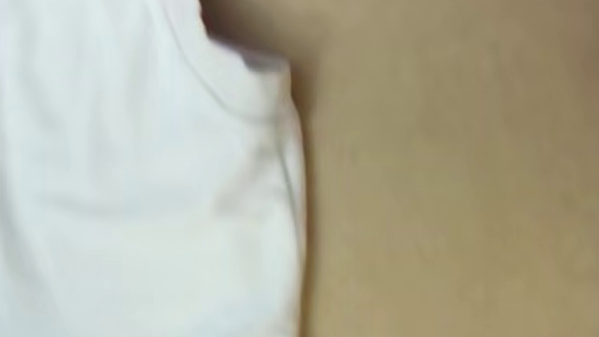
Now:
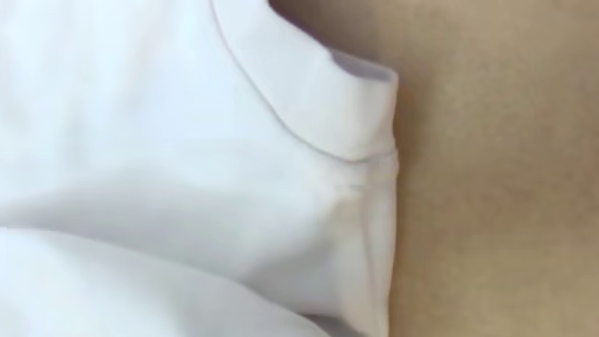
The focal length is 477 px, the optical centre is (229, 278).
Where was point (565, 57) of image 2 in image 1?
[402, 23]
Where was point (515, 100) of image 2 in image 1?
[371, 59]
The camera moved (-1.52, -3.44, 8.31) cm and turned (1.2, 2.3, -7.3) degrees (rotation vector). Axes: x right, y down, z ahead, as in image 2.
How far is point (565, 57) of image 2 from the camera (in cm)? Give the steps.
In image 1: (402, 23)
Lens distortion: too large to triangulate
Estimated depth ≈ 10.2 cm
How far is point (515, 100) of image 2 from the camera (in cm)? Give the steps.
In image 1: (371, 59)
Lens distortion: too large to triangulate
Estimated depth ≈ 11.3 cm
